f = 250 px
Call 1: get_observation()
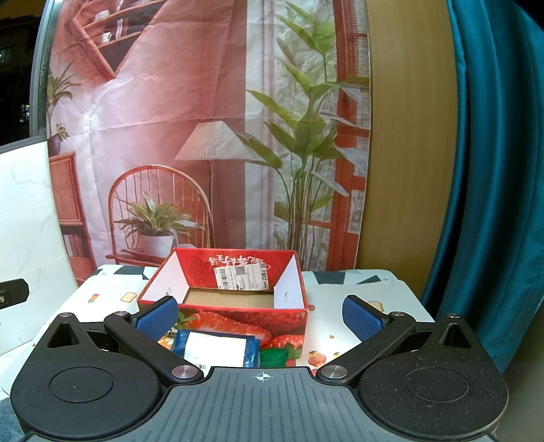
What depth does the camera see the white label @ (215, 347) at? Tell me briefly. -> Around 35.0cm.
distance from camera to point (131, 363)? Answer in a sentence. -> It's about 5.4cm away.
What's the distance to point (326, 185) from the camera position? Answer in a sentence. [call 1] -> I'd estimate 77.5cm.
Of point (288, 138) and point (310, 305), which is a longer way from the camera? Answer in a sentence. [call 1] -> Point (288, 138) lies farther out.
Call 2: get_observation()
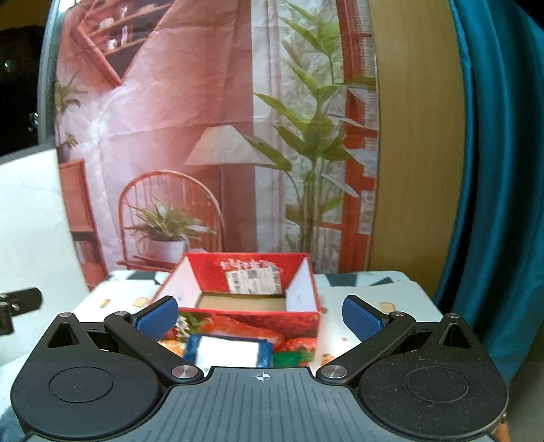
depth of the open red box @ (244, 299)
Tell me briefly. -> 65.1cm, roughly.
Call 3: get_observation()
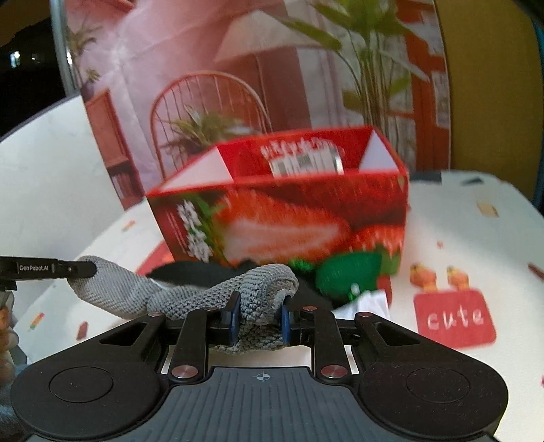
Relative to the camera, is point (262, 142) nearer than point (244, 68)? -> yes
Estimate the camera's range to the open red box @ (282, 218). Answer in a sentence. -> The depth is 25.9cm.
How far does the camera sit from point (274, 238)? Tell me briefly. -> Looks like 27.7cm.
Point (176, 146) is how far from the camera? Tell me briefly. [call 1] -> Depth: 75.4cm.
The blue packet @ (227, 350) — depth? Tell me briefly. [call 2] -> 34.7cm.
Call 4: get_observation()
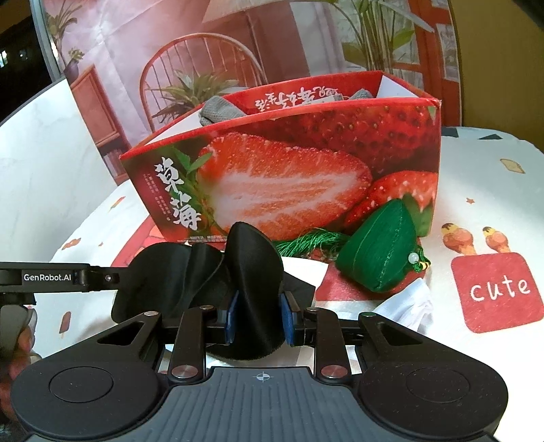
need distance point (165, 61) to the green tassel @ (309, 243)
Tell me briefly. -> Somewhere around 68.7cm.
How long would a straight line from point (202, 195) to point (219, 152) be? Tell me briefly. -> Around 5.2cm, point to point.
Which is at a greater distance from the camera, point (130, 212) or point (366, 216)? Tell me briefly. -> Point (130, 212), by depth.
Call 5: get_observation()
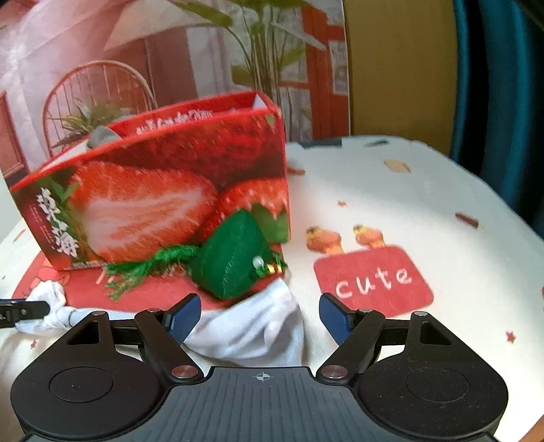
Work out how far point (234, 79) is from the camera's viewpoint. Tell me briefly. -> About 53.6cm from the camera.
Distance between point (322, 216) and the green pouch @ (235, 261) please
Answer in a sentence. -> The distance is about 13.7cm.
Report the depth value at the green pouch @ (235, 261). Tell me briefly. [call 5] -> Estimated at 17.8cm.
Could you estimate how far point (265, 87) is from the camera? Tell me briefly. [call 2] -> Roughly 67.7cm from the viewpoint.
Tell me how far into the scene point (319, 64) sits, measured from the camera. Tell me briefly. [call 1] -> 63.5cm, roughly.
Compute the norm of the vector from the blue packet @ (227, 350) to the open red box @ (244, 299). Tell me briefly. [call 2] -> Best guess: 30.4cm.
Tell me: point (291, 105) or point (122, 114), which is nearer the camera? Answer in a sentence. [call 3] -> Point (291, 105) is closer.
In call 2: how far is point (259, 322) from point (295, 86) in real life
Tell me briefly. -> 65.8cm or so.
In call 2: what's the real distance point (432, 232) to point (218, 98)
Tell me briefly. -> Straight line: 79.5cm.
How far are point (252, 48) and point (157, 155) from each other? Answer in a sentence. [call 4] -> It's about 48.5cm.
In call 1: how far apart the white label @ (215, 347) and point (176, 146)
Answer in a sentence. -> It comes to 64.1cm.
